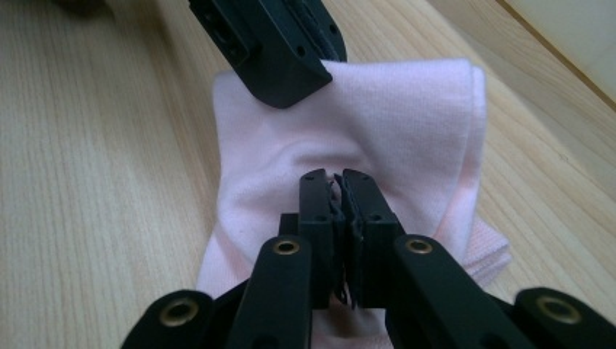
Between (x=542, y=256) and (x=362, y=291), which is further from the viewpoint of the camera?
(x=542, y=256)

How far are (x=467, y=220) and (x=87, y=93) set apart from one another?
0.15 m

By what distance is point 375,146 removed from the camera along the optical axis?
0.08 metres

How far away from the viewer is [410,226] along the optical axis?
0.09 meters

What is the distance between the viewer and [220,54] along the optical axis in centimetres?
15.2

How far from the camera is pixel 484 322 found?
0.05m

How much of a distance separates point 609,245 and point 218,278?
0.479 ft

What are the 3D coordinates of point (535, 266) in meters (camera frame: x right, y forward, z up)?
(0.084, 0.116, -0.034)

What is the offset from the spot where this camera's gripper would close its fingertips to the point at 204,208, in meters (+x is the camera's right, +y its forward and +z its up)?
(-0.047, 0.004, -0.006)

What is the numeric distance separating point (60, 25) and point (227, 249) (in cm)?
14.7

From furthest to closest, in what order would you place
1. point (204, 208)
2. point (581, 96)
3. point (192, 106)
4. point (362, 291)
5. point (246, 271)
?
1. point (581, 96)
2. point (192, 106)
3. point (204, 208)
4. point (246, 271)
5. point (362, 291)

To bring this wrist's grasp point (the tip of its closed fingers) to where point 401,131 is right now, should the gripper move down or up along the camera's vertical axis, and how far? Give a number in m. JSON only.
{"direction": "up", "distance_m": 0.017}

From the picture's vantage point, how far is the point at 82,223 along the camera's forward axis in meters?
0.11

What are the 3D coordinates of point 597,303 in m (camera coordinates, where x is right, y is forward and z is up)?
(0.103, 0.111, -0.046)

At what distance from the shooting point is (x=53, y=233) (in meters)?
0.11

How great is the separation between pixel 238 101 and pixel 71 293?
0.268 ft

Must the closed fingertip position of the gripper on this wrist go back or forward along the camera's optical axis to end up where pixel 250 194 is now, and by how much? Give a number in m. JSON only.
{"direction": "back", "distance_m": 0.020}

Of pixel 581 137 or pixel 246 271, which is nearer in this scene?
pixel 246 271

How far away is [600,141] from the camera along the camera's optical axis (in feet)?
0.47

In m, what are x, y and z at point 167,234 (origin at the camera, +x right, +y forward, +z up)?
(-0.049, 0.111, -0.021)

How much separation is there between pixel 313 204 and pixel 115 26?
0.490 feet

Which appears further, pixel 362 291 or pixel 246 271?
pixel 246 271

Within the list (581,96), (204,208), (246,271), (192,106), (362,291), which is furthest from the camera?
(581,96)

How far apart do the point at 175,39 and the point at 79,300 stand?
0.12 m

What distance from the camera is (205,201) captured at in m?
0.12

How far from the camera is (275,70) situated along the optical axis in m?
0.08

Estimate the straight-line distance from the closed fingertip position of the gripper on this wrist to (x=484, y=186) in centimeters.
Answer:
6.6
